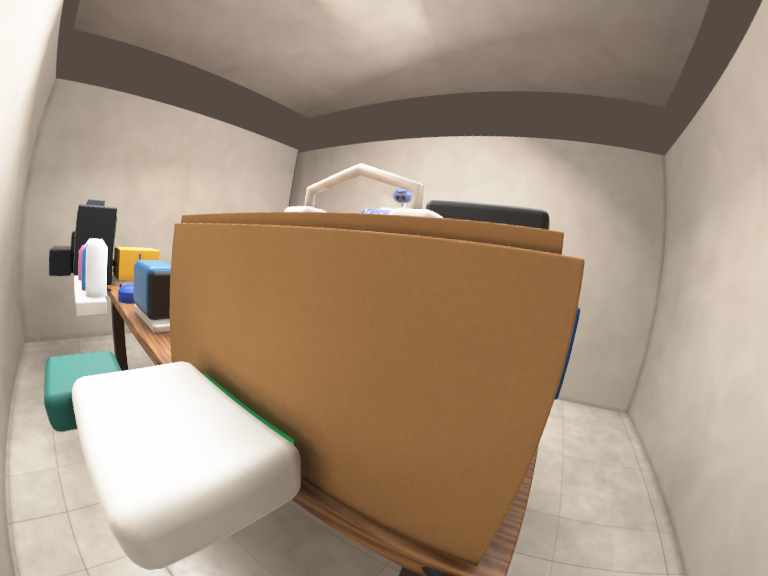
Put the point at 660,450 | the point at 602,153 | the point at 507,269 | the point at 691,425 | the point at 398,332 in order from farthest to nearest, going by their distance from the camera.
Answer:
the point at 602,153
the point at 660,450
the point at 691,425
the point at 398,332
the point at 507,269

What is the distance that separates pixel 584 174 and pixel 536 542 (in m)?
2.752

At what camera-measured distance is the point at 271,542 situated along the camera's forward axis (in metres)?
0.782

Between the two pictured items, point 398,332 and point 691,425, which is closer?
point 398,332

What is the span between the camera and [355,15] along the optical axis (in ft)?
5.710

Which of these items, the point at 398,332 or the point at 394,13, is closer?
the point at 398,332

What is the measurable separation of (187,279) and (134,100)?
3.020 m

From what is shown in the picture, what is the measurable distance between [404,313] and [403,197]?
217.7 centimetres

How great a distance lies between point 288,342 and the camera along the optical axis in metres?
0.374

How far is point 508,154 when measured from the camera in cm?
255.4

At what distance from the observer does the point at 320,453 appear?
35.5 centimetres

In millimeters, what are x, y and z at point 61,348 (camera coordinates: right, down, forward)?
(-2810, 527, 1525)

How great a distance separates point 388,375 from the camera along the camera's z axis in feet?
0.976

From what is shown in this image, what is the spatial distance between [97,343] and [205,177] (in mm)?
2084

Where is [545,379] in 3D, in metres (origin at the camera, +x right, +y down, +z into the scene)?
(0.134, 0.076, 0.219)

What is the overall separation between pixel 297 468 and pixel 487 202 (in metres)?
2.812

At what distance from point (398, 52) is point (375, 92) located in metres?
0.896

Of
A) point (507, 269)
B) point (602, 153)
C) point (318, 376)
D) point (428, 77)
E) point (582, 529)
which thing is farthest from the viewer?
point (428, 77)

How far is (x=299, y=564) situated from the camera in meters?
0.711

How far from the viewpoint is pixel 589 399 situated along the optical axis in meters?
2.206

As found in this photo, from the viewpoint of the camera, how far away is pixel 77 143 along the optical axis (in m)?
1.492

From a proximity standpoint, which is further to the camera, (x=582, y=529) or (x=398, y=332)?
(x=582, y=529)

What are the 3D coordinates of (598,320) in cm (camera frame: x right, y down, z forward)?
(187.7, 28.4, 218.8)
